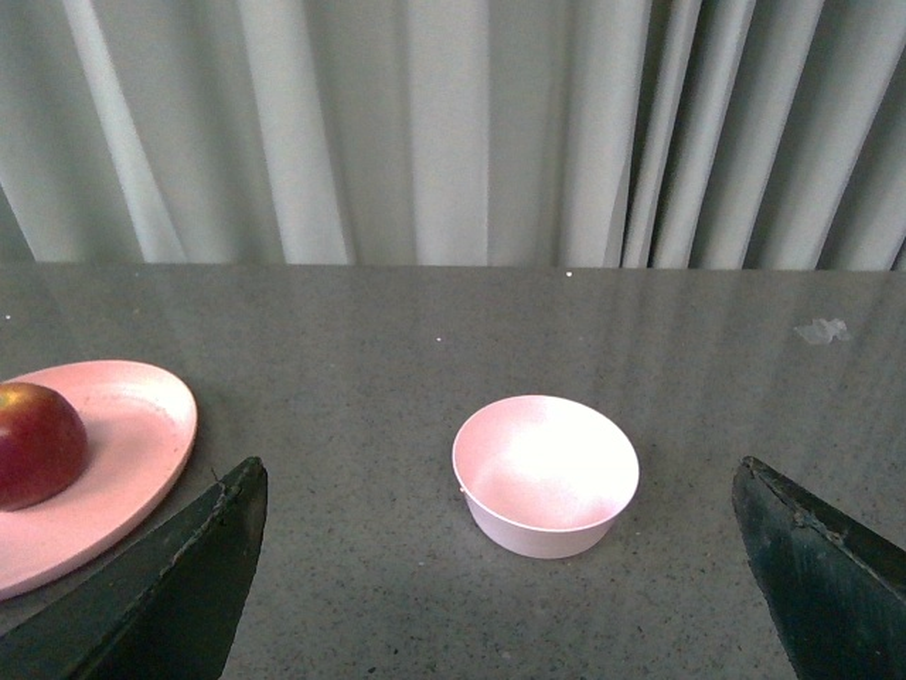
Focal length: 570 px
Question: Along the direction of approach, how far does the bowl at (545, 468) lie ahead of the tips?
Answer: 9.8 in

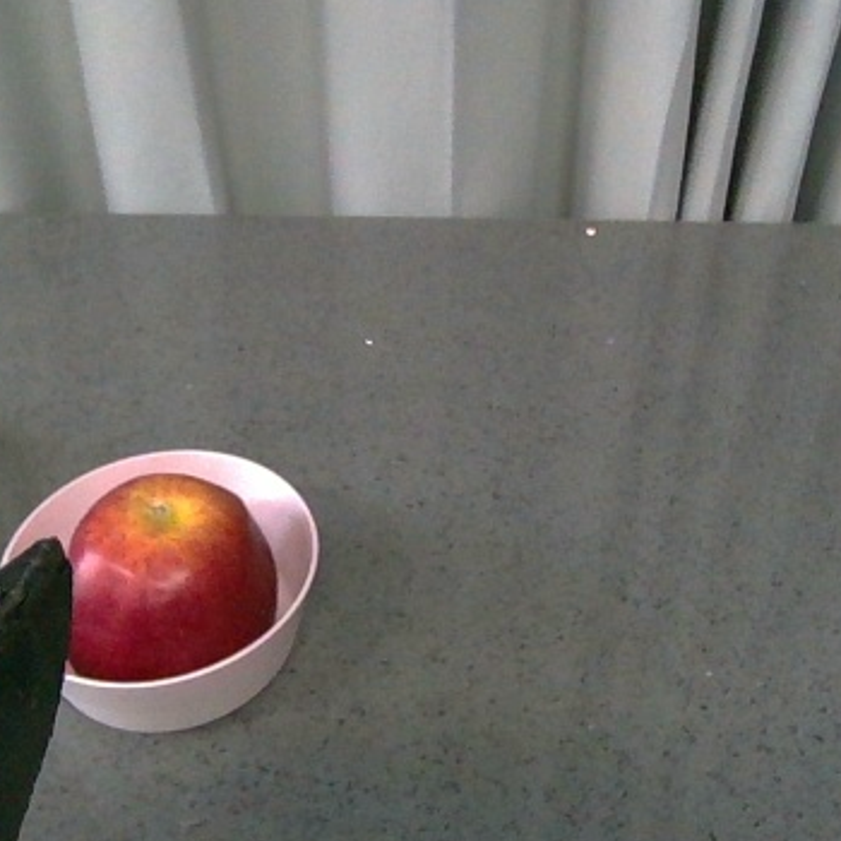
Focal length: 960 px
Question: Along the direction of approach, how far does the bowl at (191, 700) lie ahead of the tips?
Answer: 5.8 in

